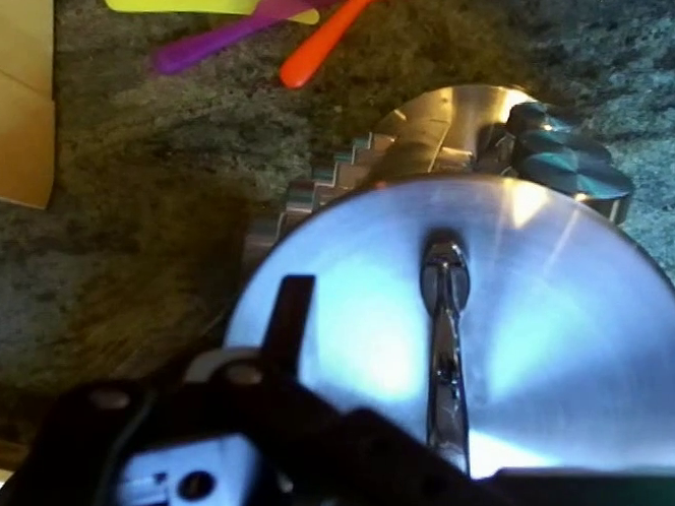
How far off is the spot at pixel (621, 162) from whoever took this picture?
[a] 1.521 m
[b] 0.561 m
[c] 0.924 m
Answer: b
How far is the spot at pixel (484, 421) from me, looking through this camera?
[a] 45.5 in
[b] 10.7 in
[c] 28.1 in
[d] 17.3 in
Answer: b
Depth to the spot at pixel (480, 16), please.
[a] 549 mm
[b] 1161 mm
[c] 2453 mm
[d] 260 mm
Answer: a
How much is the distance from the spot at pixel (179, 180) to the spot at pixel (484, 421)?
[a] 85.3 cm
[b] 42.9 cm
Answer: b
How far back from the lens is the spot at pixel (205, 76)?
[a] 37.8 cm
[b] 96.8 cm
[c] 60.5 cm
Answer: c
